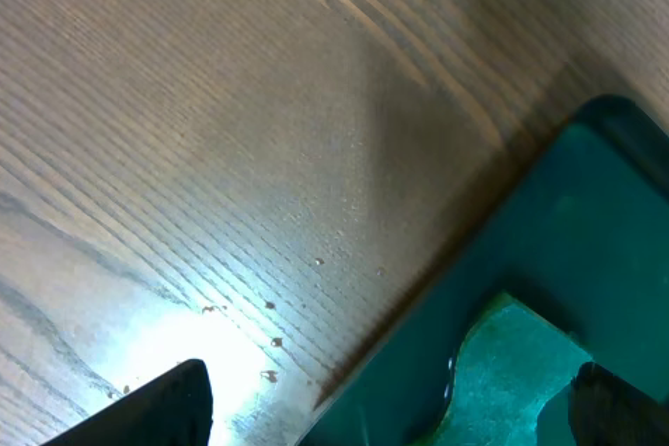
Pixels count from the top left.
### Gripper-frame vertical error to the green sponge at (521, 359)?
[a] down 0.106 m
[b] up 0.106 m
a

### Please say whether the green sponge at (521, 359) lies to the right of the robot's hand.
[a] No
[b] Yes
b

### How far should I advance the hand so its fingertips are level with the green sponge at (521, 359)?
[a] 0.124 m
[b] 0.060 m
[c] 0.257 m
a

